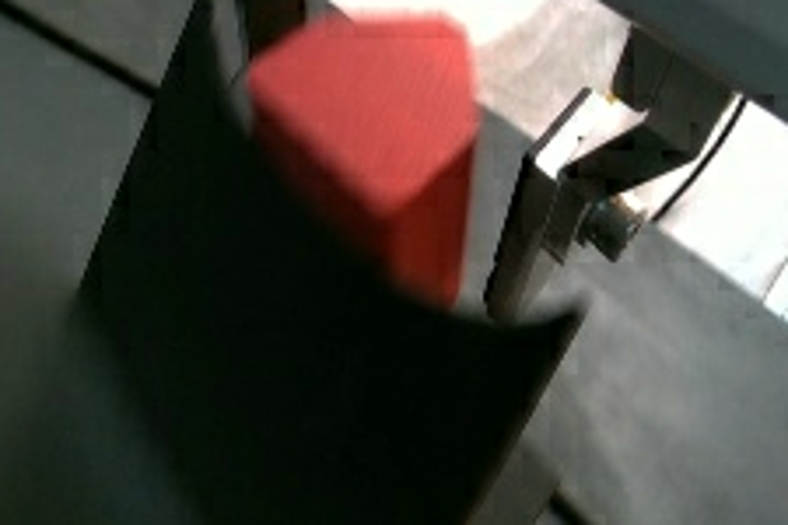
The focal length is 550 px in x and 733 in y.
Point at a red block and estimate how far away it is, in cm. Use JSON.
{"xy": [376, 120], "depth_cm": 12.2}
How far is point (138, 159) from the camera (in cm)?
15.7
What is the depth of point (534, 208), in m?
0.107
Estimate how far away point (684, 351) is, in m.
0.344
